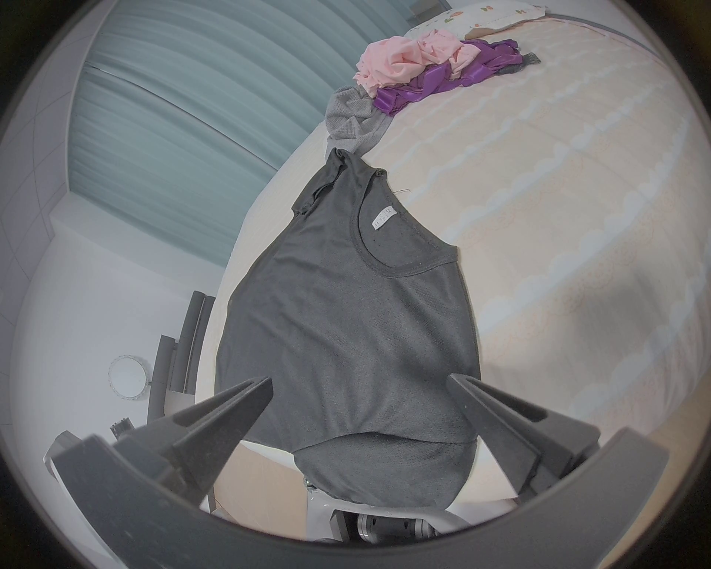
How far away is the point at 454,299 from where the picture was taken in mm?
128

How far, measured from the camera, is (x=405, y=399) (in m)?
0.124

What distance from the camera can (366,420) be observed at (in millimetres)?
135

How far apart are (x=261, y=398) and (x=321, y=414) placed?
0.371 feet

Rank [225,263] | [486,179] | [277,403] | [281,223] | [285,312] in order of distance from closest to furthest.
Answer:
[486,179], [277,403], [285,312], [281,223], [225,263]

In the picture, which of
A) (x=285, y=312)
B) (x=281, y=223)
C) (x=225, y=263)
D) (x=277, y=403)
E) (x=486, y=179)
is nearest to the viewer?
(x=486, y=179)

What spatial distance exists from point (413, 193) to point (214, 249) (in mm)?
2678

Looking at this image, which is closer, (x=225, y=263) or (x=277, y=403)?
(x=277, y=403)

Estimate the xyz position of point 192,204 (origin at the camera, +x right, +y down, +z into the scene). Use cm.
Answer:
(-167.3, -82.0, 151.4)

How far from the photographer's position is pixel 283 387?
21.8cm

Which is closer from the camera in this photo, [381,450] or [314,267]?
[381,450]

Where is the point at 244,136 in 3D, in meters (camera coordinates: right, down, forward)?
(-0.855, -1.140, 1.115)

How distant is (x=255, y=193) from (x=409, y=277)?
74.23 inches

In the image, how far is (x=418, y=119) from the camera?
0.830 feet

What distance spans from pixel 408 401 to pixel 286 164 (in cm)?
127.9

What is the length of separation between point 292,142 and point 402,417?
1698mm

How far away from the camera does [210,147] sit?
43.99 inches

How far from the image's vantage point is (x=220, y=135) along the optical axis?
1.066m

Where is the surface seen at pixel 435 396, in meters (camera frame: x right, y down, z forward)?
(0.054, 0.074, 0.111)

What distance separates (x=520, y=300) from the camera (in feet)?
0.327

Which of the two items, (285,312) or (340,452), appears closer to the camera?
(340,452)

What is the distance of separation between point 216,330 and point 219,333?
0.069 meters

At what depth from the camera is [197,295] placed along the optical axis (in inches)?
76.75
